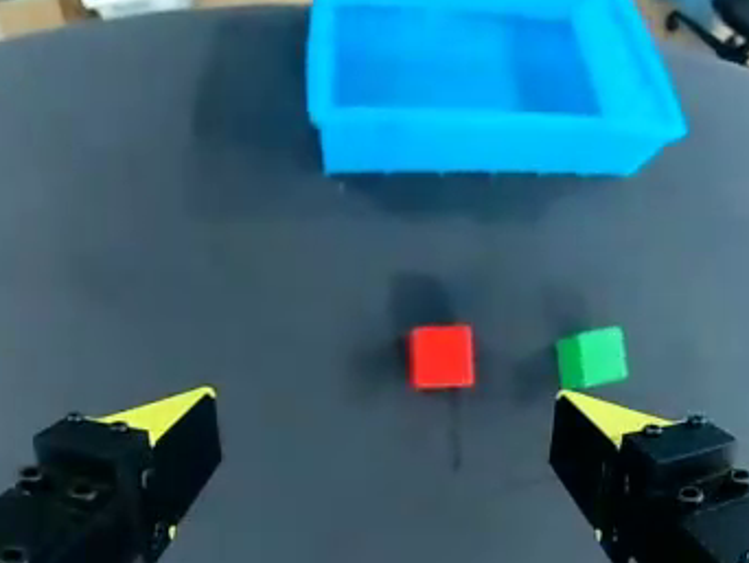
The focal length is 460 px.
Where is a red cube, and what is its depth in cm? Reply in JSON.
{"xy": [441, 349], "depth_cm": 22.9}
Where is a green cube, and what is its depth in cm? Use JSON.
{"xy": [592, 358], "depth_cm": 23.1}
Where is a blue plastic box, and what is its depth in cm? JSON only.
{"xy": [465, 53], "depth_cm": 33.2}
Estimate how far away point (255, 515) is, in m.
0.21
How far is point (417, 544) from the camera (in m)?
0.21
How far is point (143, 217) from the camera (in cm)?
26.9
